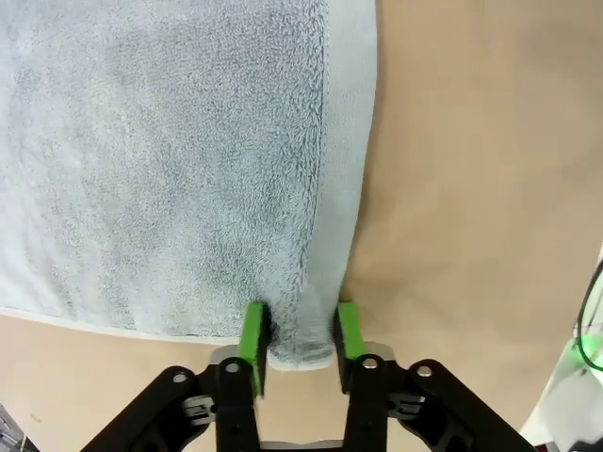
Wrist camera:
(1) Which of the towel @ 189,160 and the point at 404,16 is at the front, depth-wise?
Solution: The point at 404,16
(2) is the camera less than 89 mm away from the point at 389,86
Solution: No
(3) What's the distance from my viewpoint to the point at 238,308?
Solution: ~158 mm
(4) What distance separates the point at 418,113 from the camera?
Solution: ~115 mm
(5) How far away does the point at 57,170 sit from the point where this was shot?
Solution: ~141 mm
